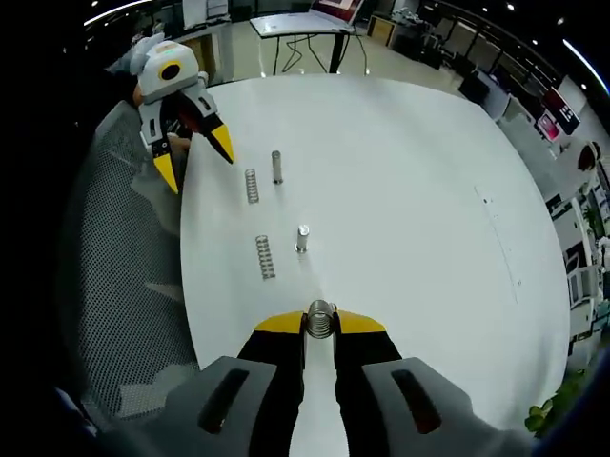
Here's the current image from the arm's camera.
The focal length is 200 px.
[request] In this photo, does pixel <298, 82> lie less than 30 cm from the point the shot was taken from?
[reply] no
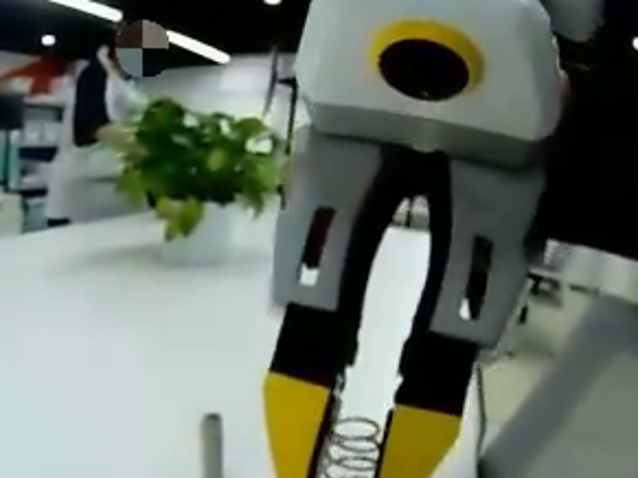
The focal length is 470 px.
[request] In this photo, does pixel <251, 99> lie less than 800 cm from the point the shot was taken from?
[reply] yes
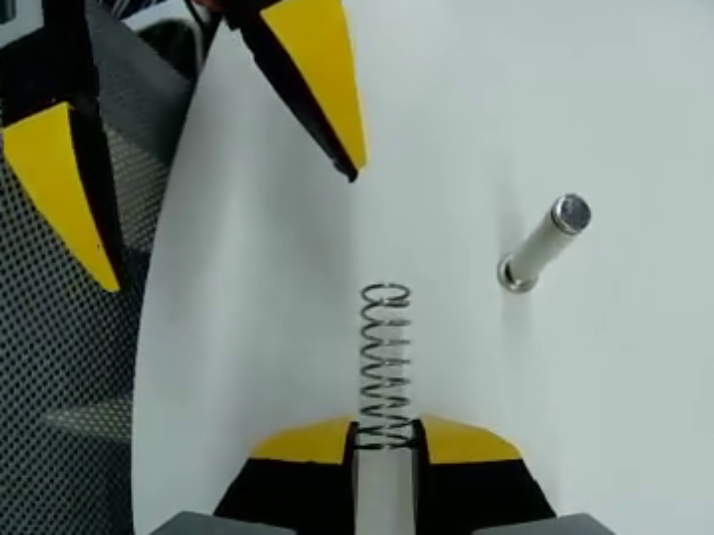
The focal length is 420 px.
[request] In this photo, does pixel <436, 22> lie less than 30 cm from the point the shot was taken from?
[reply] yes
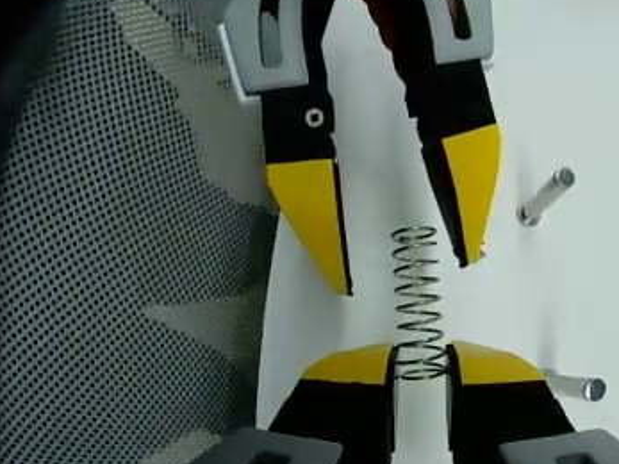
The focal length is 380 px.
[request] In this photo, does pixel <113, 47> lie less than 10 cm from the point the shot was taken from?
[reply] no
